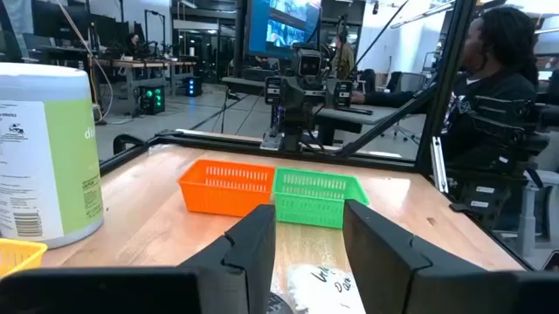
Work out how far point (x=176, y=208) is from the camera's viewpoint. (Unit: cm) Number only. -> 47.4
Camera distance of point (x=14, y=70), in cm? Number only. -> 29.8
What's the distance to point (x=432, y=199) from the camera position, in cm? Number only. -> 61.2
How far from the camera would you say point (x=377, y=176) is, in cm? Number only. -> 71.7
How far into the scene is point (x=307, y=228), counting from the camera, in cm? Number only. -> 45.6
